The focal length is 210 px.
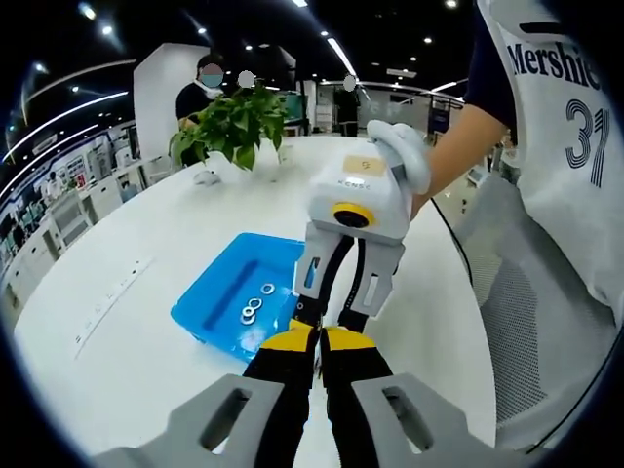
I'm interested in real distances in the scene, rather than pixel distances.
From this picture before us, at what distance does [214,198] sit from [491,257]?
0.72 meters

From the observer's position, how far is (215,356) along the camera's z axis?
18.4 centimetres

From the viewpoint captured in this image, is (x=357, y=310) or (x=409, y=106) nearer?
(x=357, y=310)

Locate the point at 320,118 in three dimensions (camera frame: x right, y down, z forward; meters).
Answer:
(0.129, -3.675, 5.755)

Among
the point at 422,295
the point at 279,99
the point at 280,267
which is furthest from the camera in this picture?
the point at 279,99

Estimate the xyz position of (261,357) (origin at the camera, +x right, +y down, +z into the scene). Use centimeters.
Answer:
(-2.3, 5.1, 7.4)

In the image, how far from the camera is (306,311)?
0.16 metres

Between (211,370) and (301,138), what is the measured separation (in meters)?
1.63

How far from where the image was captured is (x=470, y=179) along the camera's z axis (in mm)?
1976

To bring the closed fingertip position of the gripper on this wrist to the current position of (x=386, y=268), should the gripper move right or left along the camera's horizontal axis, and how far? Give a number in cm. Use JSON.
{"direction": "right", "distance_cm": 5.3}

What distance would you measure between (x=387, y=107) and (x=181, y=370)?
6.72 meters

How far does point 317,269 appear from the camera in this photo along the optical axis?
6.77 inches

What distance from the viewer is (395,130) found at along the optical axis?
0.392 ft

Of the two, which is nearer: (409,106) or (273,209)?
(273,209)

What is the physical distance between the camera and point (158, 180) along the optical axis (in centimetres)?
182.5

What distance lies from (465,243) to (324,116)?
6535mm

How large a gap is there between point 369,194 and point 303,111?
1.87m

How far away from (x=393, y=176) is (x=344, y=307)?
0.346 feet

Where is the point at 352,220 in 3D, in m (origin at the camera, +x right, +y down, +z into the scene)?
(0.023, -0.009, 0.131)

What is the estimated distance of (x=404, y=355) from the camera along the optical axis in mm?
185

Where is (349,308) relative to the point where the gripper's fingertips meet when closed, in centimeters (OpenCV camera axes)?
(2.3, 0.0, 3.9)

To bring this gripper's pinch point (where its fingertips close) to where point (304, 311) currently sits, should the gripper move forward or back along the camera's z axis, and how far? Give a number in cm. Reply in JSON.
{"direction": "forward", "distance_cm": 4.7}

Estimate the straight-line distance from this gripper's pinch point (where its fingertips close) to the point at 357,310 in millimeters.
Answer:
47

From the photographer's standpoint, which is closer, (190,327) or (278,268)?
(190,327)

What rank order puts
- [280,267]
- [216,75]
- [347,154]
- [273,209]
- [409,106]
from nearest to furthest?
[347,154] → [280,267] → [273,209] → [216,75] → [409,106]

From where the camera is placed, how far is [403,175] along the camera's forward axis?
126 mm

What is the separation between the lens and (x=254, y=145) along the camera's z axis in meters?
0.55
